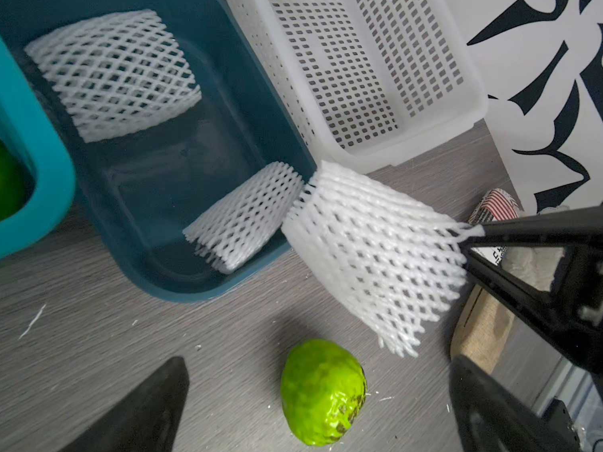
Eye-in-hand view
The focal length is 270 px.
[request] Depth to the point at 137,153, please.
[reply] 24.1 cm
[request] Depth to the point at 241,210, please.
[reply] 21.9 cm
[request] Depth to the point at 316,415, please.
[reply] 19.9 cm
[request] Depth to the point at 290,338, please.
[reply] 27.0 cm
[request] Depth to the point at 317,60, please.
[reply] 34.9 cm
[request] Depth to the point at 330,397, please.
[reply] 20.2 cm
